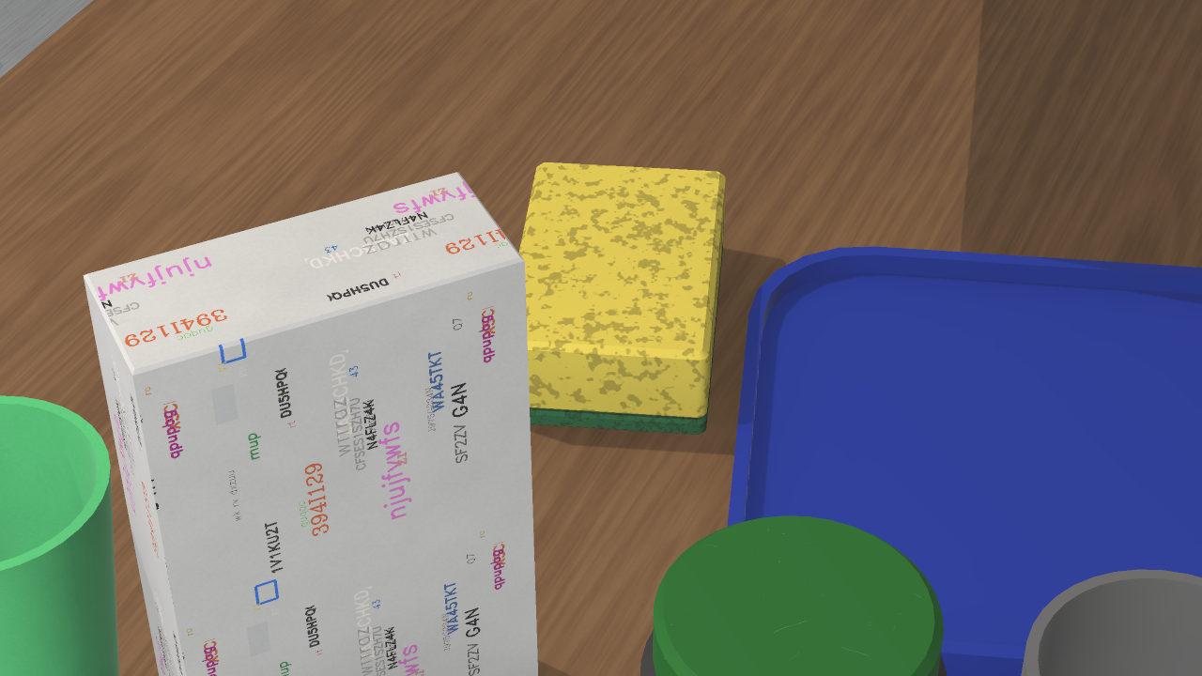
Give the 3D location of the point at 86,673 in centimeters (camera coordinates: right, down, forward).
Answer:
(-13.3, 8.7, 58.7)

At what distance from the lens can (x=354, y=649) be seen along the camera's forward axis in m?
0.571

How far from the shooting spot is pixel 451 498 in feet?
1.820

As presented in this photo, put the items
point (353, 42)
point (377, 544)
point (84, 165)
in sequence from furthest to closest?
point (353, 42)
point (84, 165)
point (377, 544)

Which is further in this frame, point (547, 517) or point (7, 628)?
point (547, 517)

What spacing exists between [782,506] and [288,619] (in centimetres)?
18.6

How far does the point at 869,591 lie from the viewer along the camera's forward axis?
1.541 ft

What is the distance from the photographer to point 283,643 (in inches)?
22.00

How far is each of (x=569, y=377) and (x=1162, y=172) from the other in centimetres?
25.4

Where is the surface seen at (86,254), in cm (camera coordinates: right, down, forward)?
(-17.8, -2.9, 78.8)

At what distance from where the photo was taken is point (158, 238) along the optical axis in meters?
0.795

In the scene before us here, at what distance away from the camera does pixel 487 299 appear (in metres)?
0.522

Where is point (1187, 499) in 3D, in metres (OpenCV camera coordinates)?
(0.177, 0.049, 0.687)

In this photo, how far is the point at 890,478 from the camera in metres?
0.695

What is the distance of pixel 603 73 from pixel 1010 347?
8.46 inches

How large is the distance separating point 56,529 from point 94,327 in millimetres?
104

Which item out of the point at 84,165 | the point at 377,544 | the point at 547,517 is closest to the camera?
the point at 377,544

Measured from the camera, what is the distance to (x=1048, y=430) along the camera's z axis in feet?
2.334

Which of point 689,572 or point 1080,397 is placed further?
point 1080,397

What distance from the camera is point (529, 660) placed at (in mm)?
604

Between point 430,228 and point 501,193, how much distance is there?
0.287 meters

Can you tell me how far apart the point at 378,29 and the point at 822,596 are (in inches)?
19.08
